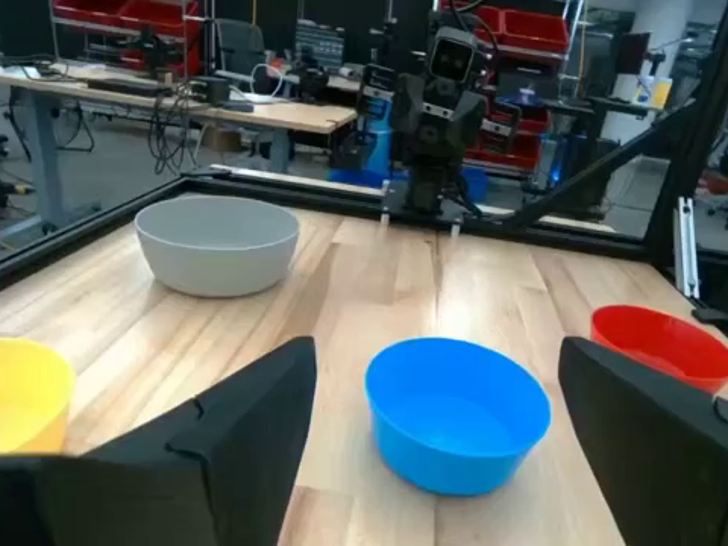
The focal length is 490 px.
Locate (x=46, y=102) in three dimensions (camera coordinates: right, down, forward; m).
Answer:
(-1.480, -0.798, 2.384)

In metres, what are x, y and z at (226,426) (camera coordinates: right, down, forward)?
(-0.018, 0.021, 0.067)

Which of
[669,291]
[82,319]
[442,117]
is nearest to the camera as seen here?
[82,319]

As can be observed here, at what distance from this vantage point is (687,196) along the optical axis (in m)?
0.682

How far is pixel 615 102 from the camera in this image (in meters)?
3.466

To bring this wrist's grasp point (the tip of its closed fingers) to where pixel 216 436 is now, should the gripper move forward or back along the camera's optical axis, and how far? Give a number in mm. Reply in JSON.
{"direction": "back", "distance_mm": 43}

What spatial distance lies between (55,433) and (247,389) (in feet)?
0.811

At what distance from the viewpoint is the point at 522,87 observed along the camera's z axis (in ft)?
12.730

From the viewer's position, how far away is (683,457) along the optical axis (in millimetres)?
65

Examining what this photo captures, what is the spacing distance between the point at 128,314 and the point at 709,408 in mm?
445

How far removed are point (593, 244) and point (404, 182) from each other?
0.319 metres

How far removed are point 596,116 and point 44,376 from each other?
4.008 meters

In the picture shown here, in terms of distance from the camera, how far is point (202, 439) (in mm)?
64

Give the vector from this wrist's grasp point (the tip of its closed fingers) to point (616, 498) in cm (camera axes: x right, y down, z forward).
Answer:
(2.7, 2.0, -2.6)

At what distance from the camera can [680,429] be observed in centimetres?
6.5

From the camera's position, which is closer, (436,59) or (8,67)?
(436,59)

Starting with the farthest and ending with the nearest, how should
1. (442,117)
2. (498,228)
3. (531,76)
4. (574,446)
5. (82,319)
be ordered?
1. (531,76)
2. (498,228)
3. (442,117)
4. (82,319)
5. (574,446)

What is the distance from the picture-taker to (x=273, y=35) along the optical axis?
3850 mm

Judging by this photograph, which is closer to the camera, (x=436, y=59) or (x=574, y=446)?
(x=574, y=446)

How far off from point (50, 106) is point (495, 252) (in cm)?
253.1

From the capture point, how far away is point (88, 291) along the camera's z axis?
18.11 inches

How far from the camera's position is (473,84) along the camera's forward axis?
561 millimetres

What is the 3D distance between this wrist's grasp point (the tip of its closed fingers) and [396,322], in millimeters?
369

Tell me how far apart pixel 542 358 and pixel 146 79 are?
239.9 centimetres

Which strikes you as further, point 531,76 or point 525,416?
point 531,76

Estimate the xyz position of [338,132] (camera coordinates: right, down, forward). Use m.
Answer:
(-0.118, -0.686, 2.420)

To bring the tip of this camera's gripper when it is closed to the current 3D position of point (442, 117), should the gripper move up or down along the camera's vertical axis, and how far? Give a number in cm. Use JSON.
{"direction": "up", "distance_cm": 19.5}
